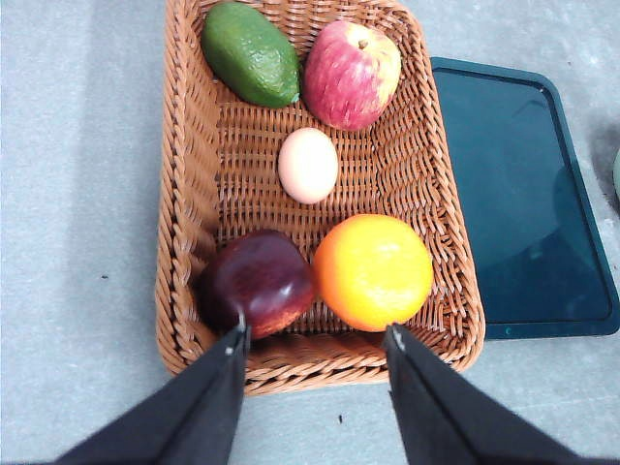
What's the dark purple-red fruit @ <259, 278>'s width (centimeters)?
about 6.7 cm
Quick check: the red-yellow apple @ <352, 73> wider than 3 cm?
yes
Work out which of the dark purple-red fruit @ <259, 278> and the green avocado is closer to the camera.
the dark purple-red fruit
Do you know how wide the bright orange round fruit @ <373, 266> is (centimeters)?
about 7.2 cm
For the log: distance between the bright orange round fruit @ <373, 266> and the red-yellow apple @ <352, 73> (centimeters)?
about 13.8 cm
